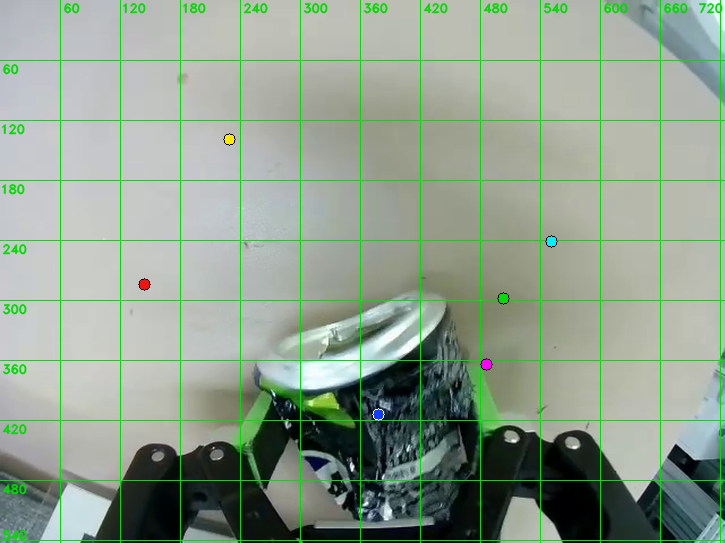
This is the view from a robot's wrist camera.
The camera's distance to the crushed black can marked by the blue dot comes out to 0.109 m.
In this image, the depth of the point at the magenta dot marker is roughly 0.158 m.
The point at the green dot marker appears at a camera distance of 0.151 m.
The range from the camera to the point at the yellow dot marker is 0.129 m.
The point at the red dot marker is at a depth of 0.138 m.
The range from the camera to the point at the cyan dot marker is 0.147 m.
